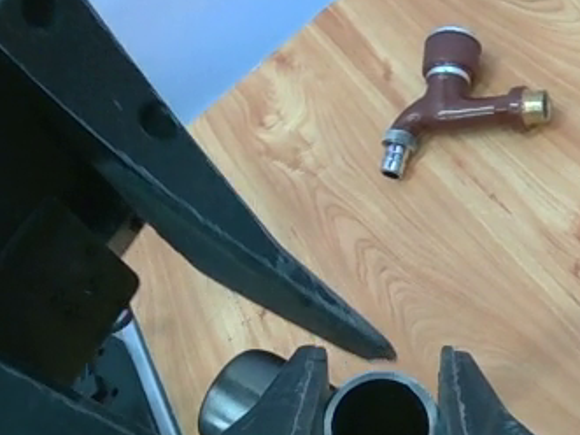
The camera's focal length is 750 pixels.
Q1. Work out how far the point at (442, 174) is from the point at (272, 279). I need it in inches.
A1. Looks like 12.9 inches.

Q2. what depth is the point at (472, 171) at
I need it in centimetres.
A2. 47.3 centimetres, roughly.

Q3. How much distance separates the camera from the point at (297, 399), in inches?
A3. The depth is 4.3 inches.

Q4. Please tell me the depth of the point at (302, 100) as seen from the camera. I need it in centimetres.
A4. It's about 59.6 centimetres away.

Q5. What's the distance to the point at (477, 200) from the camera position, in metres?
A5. It's about 0.459 metres away.

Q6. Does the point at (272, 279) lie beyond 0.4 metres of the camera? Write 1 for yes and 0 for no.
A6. 0

